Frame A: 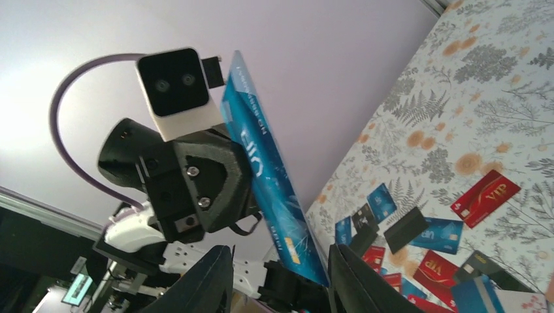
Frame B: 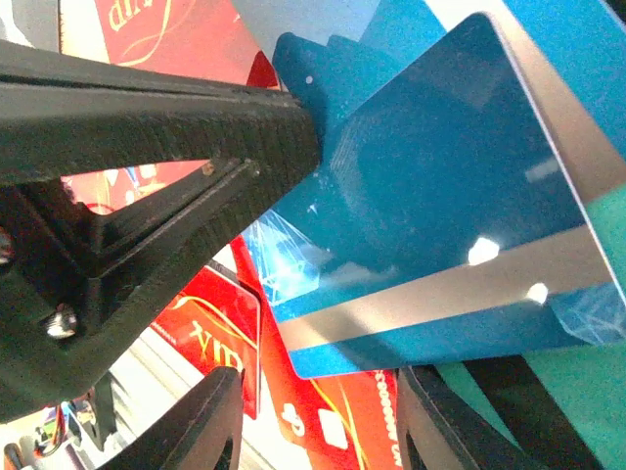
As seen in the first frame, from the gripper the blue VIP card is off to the right.
